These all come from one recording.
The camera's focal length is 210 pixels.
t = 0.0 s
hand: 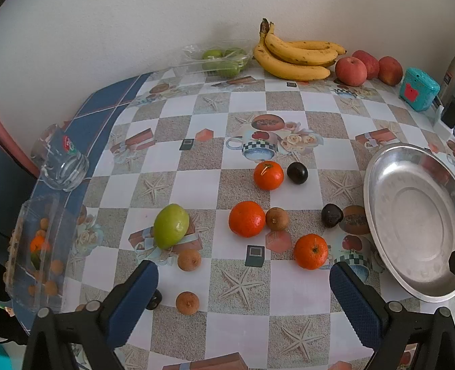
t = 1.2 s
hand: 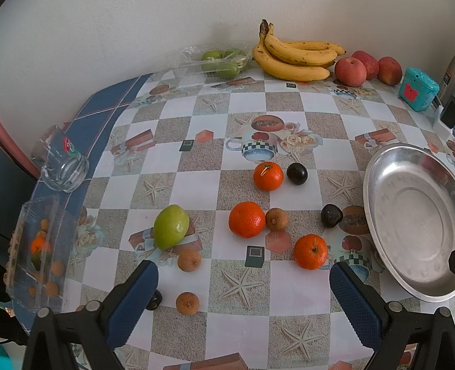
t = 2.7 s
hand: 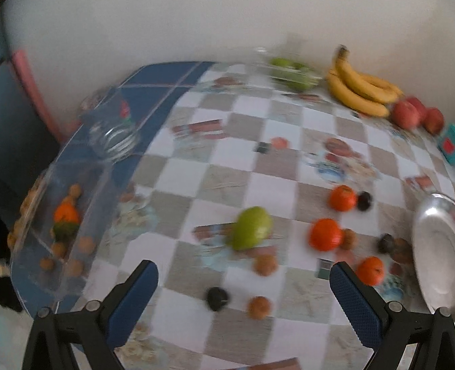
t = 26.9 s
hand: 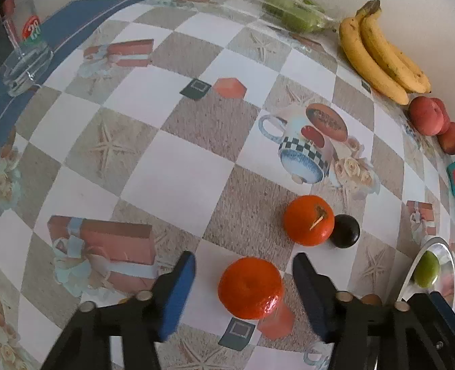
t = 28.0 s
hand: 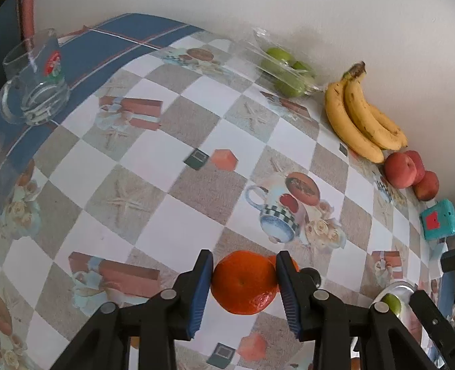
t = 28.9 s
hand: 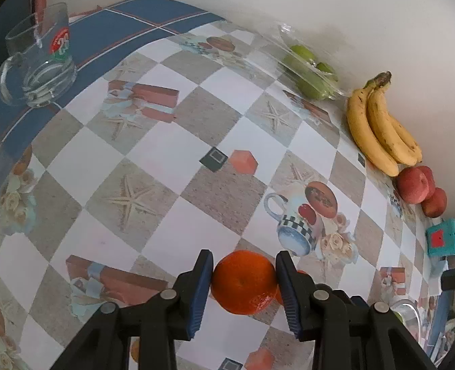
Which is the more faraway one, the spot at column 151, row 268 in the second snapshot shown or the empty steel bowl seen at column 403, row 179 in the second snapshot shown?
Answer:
the empty steel bowl seen at column 403, row 179 in the second snapshot shown
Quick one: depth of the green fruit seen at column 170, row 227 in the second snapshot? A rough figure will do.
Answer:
221 millimetres
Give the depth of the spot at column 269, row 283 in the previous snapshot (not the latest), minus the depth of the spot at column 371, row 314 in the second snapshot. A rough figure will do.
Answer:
50 millimetres
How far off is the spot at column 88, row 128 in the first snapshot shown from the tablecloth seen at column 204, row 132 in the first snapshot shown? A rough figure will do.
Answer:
349 millimetres
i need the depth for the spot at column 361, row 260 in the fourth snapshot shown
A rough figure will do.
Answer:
156 millimetres
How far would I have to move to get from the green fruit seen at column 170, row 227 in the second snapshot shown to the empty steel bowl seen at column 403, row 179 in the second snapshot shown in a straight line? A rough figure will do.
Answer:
338 millimetres
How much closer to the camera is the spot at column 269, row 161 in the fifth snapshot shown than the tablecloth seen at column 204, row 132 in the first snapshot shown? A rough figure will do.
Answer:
83 millimetres
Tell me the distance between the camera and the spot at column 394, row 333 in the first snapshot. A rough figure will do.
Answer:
38 millimetres
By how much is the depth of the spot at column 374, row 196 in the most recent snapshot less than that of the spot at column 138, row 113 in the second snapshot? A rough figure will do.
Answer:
129 millimetres
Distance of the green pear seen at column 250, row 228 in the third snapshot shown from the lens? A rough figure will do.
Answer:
217 millimetres
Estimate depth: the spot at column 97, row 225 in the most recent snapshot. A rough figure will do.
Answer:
150 millimetres
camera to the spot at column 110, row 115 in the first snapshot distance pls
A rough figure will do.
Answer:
442 millimetres
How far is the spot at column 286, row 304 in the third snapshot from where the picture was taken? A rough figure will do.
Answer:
197 millimetres
